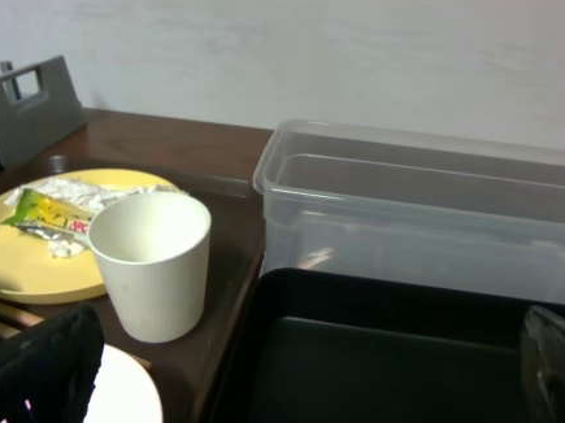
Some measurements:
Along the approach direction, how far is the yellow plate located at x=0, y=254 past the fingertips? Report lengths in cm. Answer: Around 21.9 cm
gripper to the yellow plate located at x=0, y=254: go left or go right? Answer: Left
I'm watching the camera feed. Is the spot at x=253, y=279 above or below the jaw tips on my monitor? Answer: Above
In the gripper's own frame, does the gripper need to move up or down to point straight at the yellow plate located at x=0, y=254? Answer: Down
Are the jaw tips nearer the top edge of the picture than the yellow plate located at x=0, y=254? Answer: No
